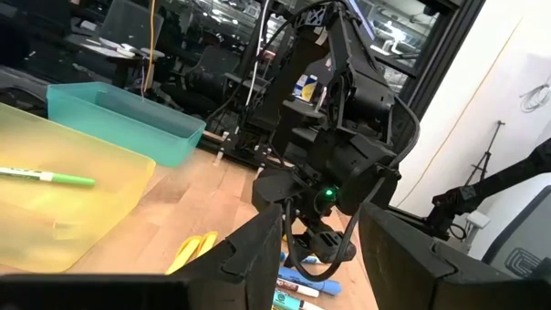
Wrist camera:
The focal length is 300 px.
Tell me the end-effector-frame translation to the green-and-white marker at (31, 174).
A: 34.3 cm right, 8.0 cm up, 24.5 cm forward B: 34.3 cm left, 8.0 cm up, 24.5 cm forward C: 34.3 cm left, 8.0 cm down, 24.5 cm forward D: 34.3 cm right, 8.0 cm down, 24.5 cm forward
C

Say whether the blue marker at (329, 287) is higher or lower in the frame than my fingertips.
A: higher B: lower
B

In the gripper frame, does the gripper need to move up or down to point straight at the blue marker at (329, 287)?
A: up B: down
B

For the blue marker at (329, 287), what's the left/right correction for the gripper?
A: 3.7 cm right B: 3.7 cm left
A

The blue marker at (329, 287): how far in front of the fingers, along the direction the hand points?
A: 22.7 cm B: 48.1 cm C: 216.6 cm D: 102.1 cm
A

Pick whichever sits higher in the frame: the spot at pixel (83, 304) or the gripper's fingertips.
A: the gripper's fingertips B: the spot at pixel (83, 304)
A

